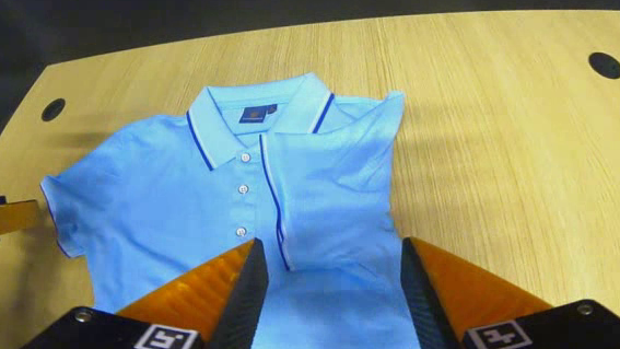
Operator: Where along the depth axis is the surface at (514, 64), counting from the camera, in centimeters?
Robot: 34.6 centimeters
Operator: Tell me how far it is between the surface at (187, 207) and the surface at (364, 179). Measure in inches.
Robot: 6.8 inches
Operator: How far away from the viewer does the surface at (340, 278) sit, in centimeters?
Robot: 26.4 centimeters
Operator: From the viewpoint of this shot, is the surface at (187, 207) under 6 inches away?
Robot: no
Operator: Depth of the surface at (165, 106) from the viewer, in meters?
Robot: 0.417 meters
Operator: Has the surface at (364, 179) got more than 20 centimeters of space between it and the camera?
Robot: yes
